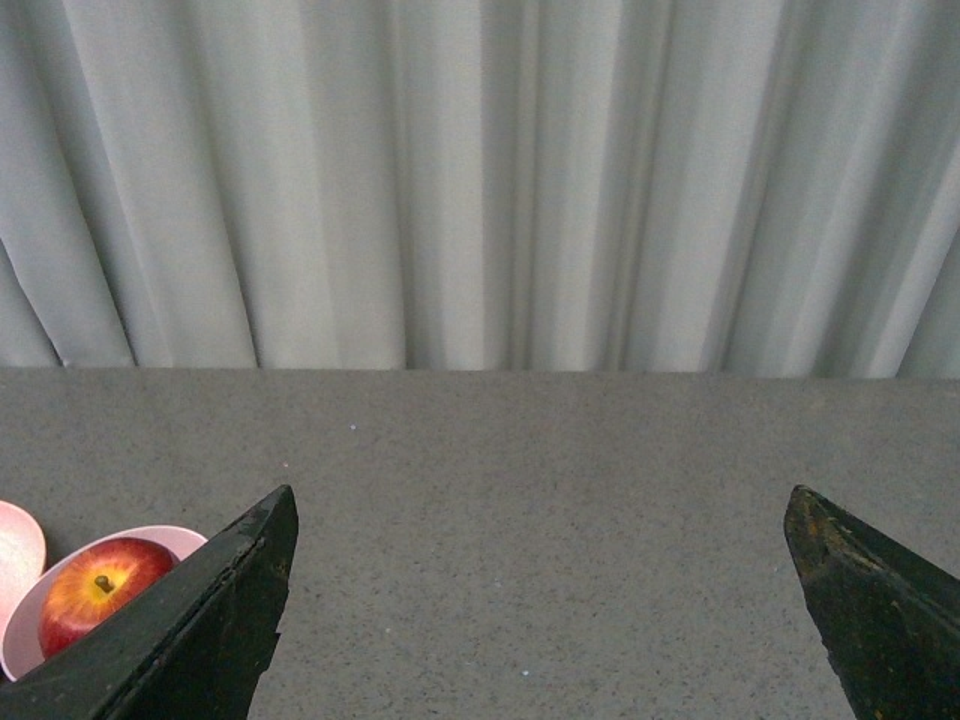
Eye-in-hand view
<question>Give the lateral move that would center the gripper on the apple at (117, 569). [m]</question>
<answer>0.224 m to the left</answer>
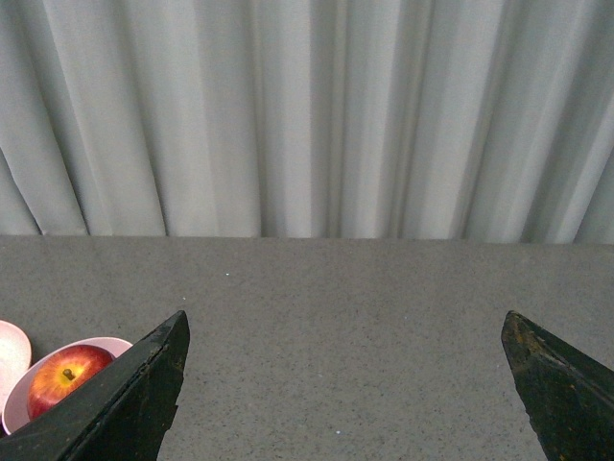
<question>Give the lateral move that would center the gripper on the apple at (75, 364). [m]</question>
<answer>0.224 m to the left</answer>
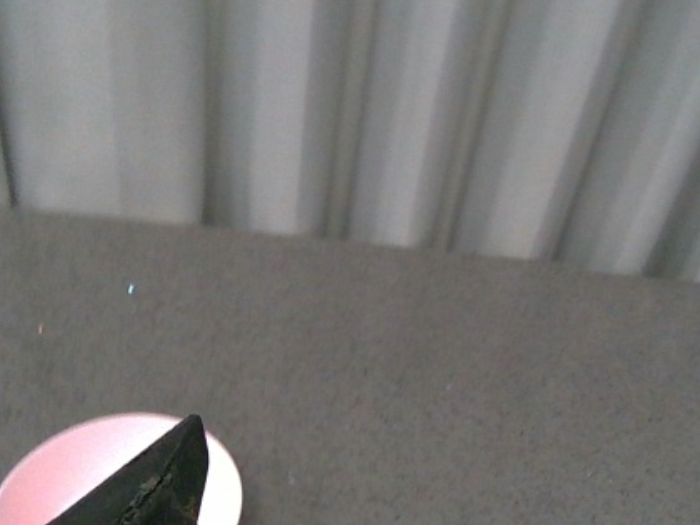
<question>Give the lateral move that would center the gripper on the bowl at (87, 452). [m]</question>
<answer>0.191 m to the left</answer>
